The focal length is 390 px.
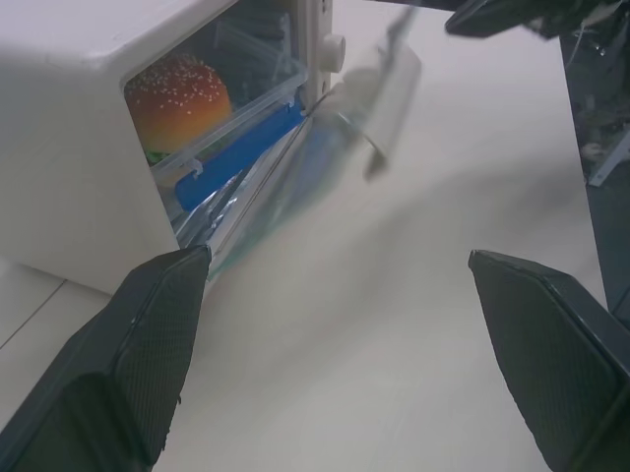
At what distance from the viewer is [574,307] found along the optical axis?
0.066 meters

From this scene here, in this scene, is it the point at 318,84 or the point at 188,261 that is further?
the point at 318,84

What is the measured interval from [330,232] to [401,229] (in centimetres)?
6.0

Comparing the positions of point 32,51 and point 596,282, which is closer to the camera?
point 32,51

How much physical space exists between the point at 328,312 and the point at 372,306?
3.2 centimetres

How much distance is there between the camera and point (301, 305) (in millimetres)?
280

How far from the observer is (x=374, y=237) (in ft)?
1.055

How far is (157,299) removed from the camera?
68 mm

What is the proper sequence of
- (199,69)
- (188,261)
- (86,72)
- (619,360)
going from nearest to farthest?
(619,360)
(188,261)
(86,72)
(199,69)

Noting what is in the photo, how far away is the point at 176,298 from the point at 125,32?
0.121m

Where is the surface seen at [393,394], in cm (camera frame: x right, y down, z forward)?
(4.8, 9.7, 23.7)

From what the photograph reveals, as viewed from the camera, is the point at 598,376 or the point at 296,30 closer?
the point at 598,376

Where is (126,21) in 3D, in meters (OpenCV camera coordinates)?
(-0.075, -0.086, 0.152)

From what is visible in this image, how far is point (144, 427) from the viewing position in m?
0.063

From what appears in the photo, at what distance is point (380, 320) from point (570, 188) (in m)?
0.236

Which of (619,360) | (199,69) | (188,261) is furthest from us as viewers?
(199,69)

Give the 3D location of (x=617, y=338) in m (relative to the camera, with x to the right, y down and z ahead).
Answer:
(0.048, 0.016, 0.061)

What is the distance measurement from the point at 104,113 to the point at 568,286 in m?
0.151

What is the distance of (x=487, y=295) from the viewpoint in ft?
0.309

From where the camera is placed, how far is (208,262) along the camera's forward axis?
101mm

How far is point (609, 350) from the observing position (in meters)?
0.059

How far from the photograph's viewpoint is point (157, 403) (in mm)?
68
